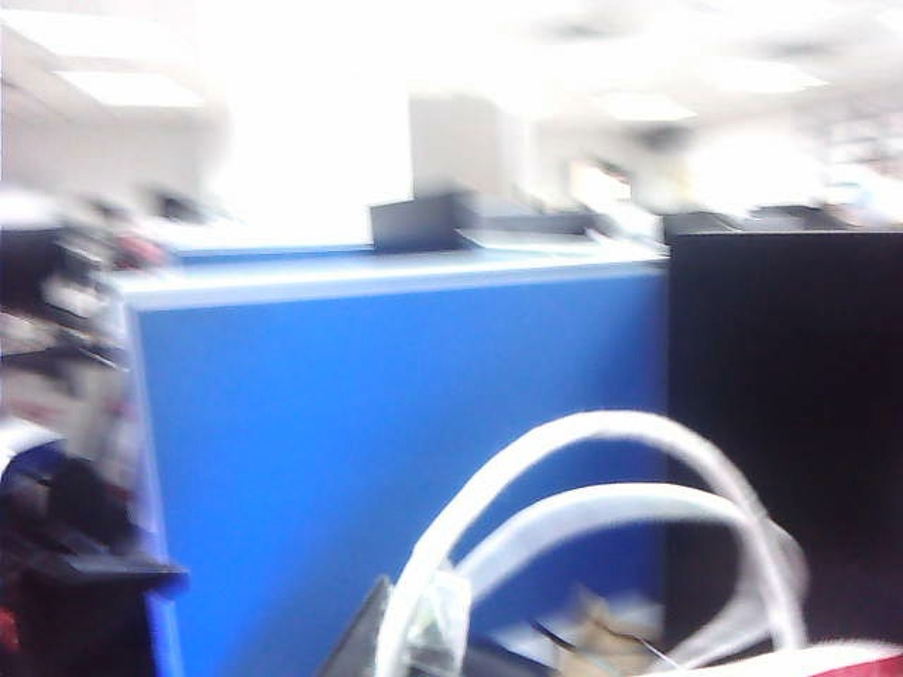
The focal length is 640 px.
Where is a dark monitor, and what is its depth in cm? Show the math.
Position in the image: (421, 224)
Opposite edges: (416, 199), (421, 249)
Apparent span = sqrt((421 - 416)^2 + (249 - 199)^2) = 50 px
Actual span ≈ 8.9 cm
Depth = focal length * actual span / apparent span = 640 * 8.9 / 50 = 113.9 cm
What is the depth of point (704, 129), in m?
6.199
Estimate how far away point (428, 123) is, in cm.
315.5
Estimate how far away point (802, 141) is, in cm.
586.5
